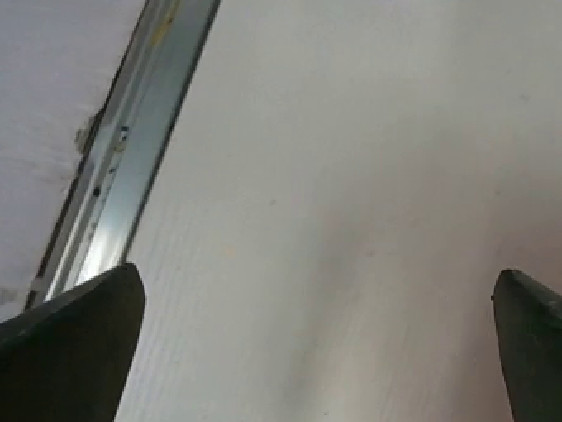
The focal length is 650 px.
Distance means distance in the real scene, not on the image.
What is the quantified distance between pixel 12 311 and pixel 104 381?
26.1cm

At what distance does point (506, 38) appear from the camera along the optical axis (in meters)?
0.415

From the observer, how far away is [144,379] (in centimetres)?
36.6

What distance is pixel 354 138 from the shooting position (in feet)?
1.306

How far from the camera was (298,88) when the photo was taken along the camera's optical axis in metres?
0.403

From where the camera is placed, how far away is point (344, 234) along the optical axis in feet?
1.266

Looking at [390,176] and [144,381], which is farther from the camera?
[390,176]

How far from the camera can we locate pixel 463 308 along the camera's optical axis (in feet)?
1.245

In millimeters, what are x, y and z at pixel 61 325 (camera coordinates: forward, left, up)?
(114, 37, -19)

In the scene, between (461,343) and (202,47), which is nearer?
(461,343)

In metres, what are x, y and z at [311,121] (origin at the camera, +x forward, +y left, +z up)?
(0.399, -0.019, 0.055)

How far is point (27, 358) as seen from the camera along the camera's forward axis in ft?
0.332

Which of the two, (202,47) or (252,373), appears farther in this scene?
(202,47)

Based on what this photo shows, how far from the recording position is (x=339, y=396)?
367 millimetres

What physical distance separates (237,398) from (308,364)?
0.143 ft

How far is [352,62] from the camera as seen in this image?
40.8 cm

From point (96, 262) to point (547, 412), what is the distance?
1.016 ft

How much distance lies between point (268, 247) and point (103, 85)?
0.453ft

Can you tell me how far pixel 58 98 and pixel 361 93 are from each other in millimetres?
181

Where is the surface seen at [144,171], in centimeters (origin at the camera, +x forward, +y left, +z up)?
(39.2, 8.0, 2.3)

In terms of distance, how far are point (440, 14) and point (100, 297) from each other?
0.351 meters
